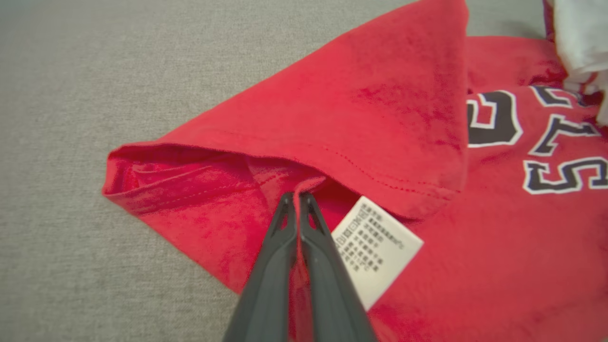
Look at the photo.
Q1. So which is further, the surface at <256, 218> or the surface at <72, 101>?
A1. surface at <72, 101>

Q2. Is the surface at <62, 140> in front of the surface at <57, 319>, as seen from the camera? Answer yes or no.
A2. no

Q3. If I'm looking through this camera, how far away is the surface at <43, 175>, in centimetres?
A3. 12.2

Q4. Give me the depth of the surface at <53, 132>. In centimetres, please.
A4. 13.5

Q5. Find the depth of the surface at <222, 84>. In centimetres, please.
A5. 15.6

